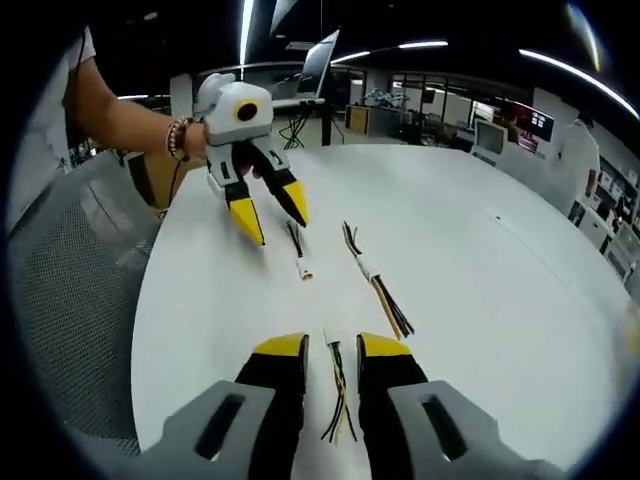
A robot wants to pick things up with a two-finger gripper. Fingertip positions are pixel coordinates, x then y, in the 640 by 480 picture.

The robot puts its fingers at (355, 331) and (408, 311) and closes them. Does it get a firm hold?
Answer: No

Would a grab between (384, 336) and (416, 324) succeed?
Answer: No

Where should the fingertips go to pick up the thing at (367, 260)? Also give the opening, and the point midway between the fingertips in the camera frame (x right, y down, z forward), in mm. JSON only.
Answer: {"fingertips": [[358, 284], [387, 277]], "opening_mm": 32, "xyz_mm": [44, 36, 201]}

